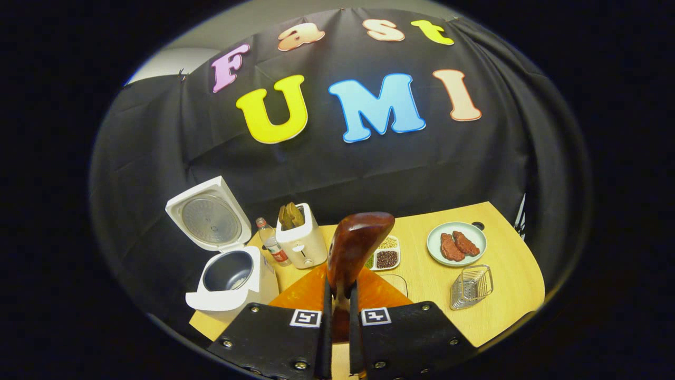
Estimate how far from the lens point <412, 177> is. 66.9 centimetres
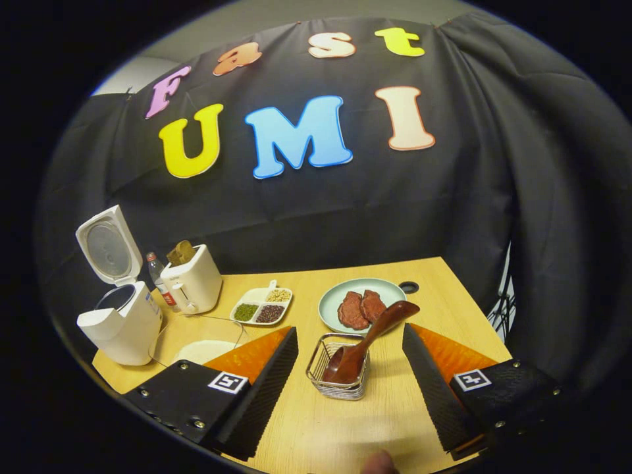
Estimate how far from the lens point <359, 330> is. 37.2 centimetres
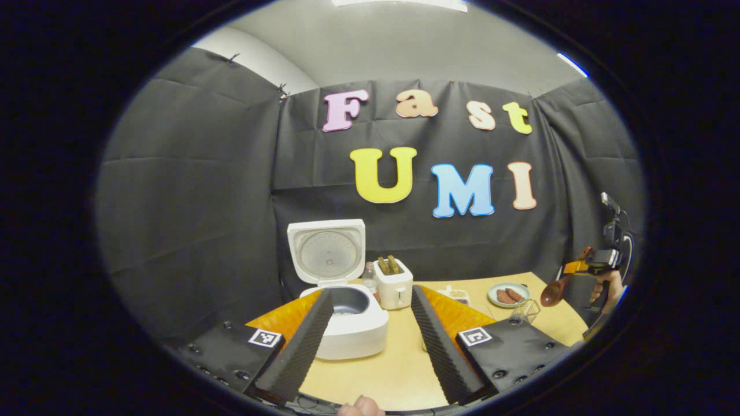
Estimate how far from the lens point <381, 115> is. 98.9 centimetres
